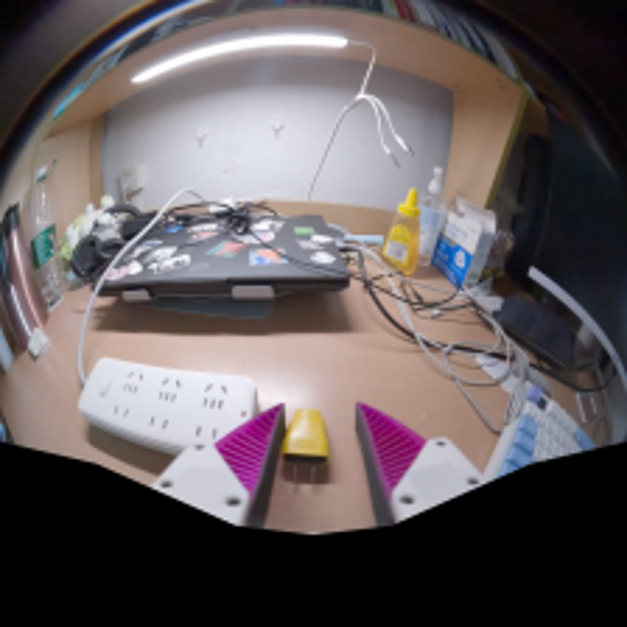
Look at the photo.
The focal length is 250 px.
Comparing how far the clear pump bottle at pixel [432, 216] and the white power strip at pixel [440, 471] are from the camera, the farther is the clear pump bottle.
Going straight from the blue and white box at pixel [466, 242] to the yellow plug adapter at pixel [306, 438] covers 411 millimeters.
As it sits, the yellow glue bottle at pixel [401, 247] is 119 millimeters tall.
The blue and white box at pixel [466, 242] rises 140 millimeters from the tabletop.
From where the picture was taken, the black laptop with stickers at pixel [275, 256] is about 296 millimeters away.
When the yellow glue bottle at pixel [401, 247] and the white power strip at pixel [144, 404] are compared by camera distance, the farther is the yellow glue bottle.
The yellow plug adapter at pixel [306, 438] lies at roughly 156 millimeters from the camera.
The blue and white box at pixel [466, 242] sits 367 millimeters from the camera.
